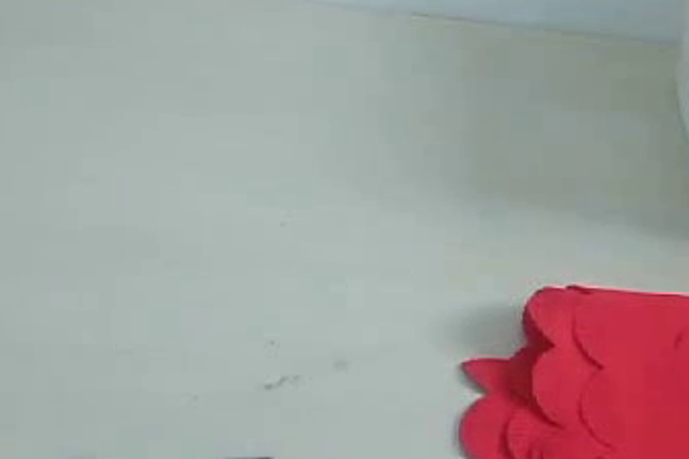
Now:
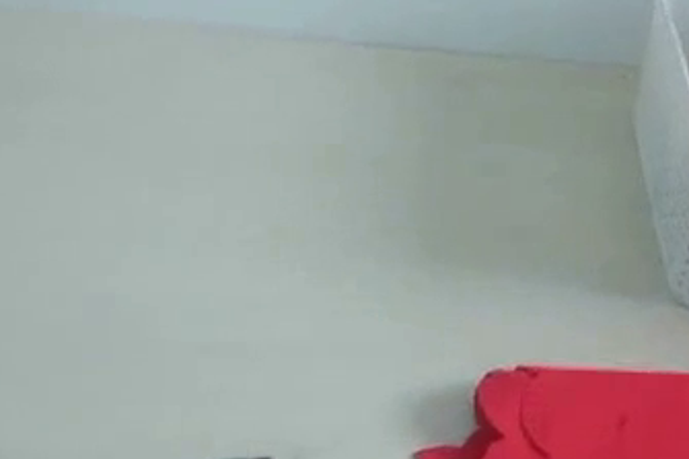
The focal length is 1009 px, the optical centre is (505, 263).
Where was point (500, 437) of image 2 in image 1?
[552, 348]
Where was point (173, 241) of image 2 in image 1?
[215, 167]
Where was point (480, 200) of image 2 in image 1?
[523, 148]
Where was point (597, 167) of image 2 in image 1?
[641, 126]
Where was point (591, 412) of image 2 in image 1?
[646, 329]
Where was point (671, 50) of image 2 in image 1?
out of view
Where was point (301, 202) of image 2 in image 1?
[343, 141]
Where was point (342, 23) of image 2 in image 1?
out of view
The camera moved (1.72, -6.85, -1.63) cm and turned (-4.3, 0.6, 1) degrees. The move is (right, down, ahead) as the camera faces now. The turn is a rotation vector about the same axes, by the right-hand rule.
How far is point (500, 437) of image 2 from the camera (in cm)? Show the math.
Same point in image 1: (552, 348)
Lens distortion: small
Without the rotation = (552, 348) rotated by (4.3, -0.6, -1) degrees = (542, 271)
Shift in y = 271 - 437 = -166 px
Pixels from centre = 271 - 263 = 8 px
Depth = (focal length × move down - pixels from centre × move ahead) / shift = (1009 × (-6.85) - 8 × (-1.63)) / (-166) = (-6911.65 - (-13.04)) / (-166) = -6898.61 / (-166) = 41.6 cm
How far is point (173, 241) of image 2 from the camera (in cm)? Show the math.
Same point in image 1: (215, 167)
Lens distortion: small
Without the rotation = (215, 167) rotated by (4.3, -0.6, -1) degrees = (198, 95)
Shift in y = 95 - 241 = -146 px
Pixels from centre = 95 - 263 = -168 px
Depth = (focal length × move down - pixels from centre × move ahead) / shift = (1009 × (-6.85) - (-168) × (-1.63)) / (-146) = (-6911.65 - 273.84) / (-146) = -7185.49 / (-146) = 49.2 cm
